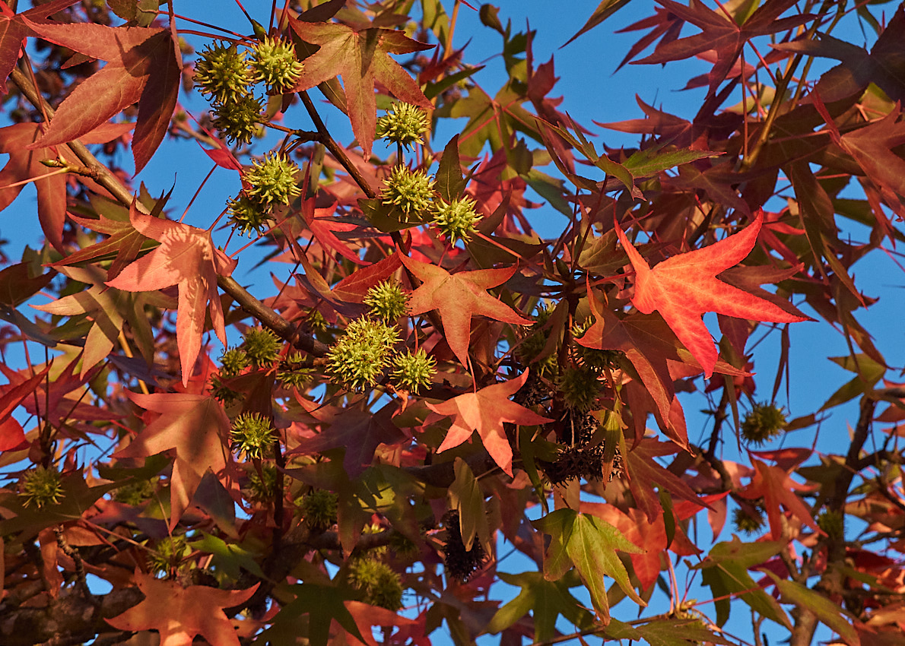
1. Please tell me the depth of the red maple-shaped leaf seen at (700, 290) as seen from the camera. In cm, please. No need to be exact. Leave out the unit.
46
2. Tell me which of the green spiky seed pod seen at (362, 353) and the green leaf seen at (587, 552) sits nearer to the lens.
green spiky seed pod
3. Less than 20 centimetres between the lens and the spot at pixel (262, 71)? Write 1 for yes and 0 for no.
0
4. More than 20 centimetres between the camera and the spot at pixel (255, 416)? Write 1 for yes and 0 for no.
1
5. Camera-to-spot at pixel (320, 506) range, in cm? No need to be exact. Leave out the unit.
65
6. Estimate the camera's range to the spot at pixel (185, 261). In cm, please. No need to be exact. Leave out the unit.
49
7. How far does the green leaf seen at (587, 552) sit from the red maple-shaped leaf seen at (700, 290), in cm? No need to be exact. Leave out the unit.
18
